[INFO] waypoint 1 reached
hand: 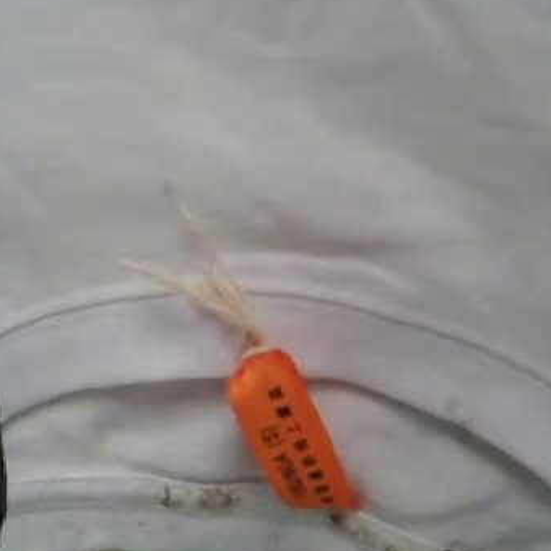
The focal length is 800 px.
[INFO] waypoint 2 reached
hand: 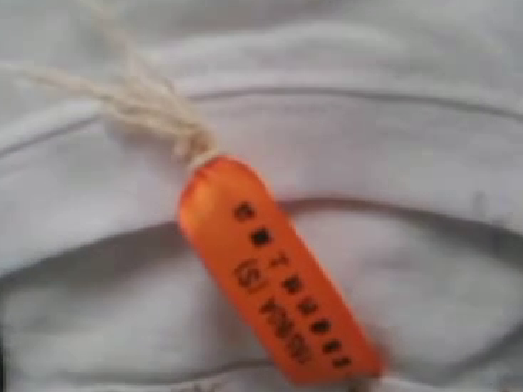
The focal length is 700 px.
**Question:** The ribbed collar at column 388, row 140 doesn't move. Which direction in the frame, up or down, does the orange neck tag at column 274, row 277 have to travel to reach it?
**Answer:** up

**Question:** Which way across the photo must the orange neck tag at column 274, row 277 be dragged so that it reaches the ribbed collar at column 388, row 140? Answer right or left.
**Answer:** right

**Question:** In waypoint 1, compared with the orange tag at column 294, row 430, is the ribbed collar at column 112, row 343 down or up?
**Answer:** up

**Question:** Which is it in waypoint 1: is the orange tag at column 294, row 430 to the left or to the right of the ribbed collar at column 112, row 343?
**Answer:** right

